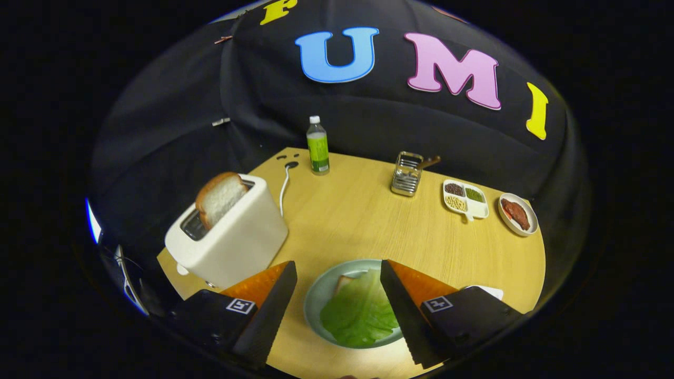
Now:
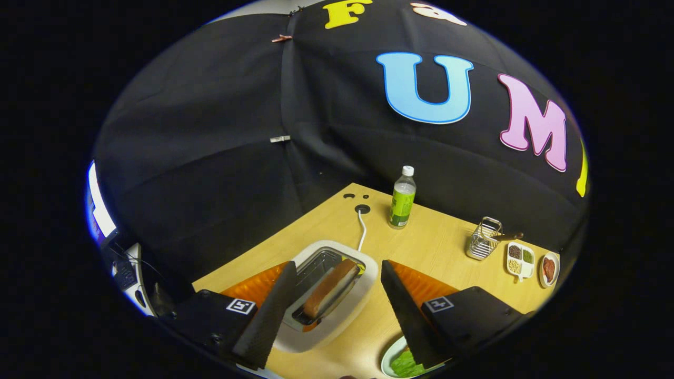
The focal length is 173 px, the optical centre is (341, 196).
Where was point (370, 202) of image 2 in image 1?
[300, 159]
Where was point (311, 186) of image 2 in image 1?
[254, 159]
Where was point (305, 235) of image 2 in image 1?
hidden
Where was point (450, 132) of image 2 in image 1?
[363, 87]
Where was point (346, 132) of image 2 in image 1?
[274, 105]
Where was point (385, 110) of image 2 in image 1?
[304, 80]
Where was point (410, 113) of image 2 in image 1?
[322, 77]
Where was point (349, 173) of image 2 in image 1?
[282, 139]
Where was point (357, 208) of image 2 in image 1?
[286, 165]
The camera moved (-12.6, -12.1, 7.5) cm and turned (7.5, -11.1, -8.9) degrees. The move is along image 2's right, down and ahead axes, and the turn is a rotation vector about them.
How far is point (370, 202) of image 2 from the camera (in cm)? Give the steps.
In image 1: (300, 159)
Lens distortion: too large to triangulate
Depth ≈ 65.2 cm
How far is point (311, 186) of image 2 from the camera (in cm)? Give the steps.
In image 1: (254, 159)
Lens distortion: too large to triangulate
Depth ≈ 91.1 cm
